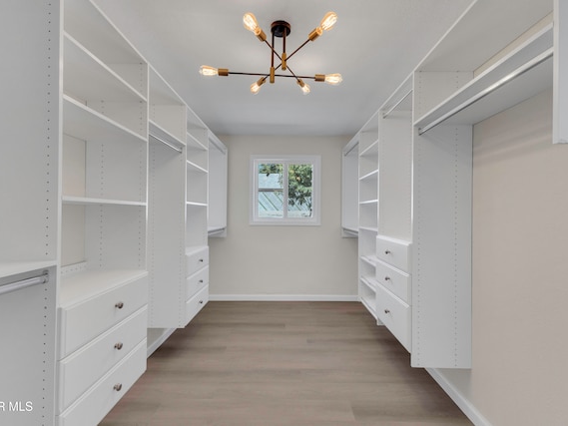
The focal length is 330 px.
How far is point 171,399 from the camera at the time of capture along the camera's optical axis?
2180mm

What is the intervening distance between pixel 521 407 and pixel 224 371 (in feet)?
6.25

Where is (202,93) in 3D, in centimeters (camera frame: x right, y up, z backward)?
(-77, 112, -310)

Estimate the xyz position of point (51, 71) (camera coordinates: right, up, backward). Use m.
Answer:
(-0.82, 0.50, -1.16)

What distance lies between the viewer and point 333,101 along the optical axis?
10.8 feet

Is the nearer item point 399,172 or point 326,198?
point 399,172

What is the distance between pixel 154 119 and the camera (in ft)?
9.13

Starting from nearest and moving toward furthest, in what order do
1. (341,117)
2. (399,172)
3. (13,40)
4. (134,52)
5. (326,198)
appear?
(13,40)
(134,52)
(399,172)
(341,117)
(326,198)

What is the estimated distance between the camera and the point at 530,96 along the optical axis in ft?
5.09

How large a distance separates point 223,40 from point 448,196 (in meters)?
1.76

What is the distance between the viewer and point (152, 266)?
2.68 meters

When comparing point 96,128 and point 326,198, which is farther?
point 326,198

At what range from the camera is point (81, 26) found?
60.9 inches

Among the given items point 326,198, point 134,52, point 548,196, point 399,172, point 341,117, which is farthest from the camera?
point 326,198

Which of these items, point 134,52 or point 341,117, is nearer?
point 134,52

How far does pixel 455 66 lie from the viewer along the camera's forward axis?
6.69ft

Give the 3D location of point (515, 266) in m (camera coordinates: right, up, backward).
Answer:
(1.16, -0.27, -1.67)

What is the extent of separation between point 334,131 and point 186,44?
262 cm

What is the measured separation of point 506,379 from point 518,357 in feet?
0.56

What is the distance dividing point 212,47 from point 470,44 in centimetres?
158

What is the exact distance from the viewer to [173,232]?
2.67 meters

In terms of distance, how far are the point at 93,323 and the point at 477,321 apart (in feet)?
6.72

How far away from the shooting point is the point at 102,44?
5.77ft
